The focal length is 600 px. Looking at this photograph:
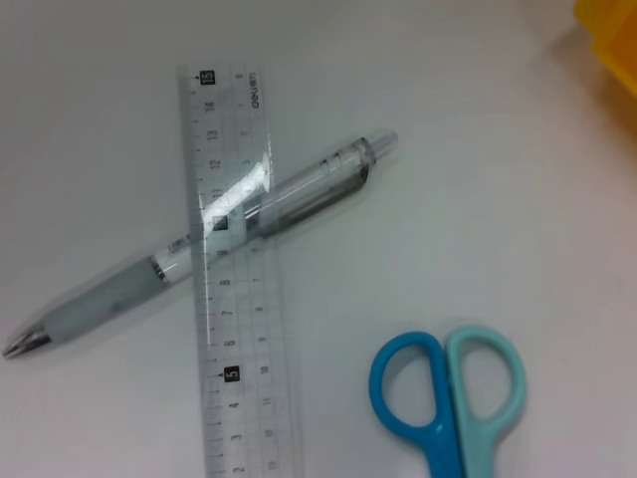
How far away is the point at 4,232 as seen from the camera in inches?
8.05

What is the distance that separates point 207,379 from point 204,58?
4.54 inches

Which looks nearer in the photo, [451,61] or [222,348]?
[222,348]

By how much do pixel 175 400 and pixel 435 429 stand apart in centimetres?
8.5

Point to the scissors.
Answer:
(448, 398)

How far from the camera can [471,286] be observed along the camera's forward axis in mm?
211

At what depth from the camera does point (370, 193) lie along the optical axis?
0.22 meters

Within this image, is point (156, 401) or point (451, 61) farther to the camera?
point (451, 61)

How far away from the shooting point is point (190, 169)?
21.1 cm

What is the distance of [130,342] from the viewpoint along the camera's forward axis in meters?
0.20

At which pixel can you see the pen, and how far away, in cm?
(111, 300), 19.7 cm

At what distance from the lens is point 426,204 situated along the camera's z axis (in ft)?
0.71

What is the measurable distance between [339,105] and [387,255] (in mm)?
59

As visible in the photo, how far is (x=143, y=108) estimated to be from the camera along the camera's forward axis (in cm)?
21.7

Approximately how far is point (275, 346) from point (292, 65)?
0.10 metres

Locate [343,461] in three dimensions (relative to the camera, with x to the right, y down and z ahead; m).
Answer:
(0.006, 0.072, 0.196)

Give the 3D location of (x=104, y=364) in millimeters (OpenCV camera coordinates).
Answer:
(-72, 40, 197)

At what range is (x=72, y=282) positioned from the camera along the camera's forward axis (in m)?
0.20

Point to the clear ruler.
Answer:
(234, 279)
